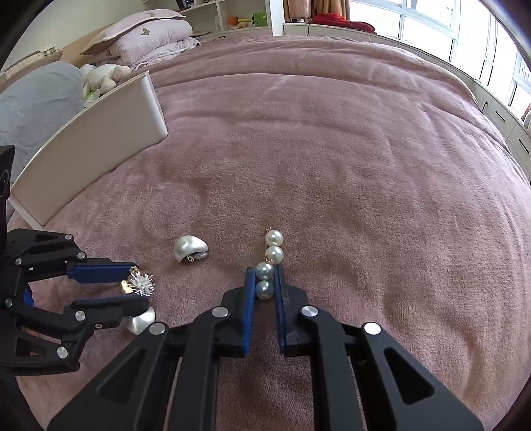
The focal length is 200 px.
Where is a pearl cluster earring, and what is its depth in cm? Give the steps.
Pixel: (264, 271)
Opposite edges: (259, 299), (277, 230)
Apparent size = sqrt((277 - 259)**2 + (299 - 230)**2) = 71 px
True size ~ 4.4 cm
Depth = focal length * true size / apparent size = 200 * 4.4 / 71 = 12.4 cm
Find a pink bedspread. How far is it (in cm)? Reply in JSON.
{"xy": [399, 199], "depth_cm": 13.7}
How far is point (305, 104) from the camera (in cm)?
23.3
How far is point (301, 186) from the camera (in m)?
0.15
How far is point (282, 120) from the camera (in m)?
0.21
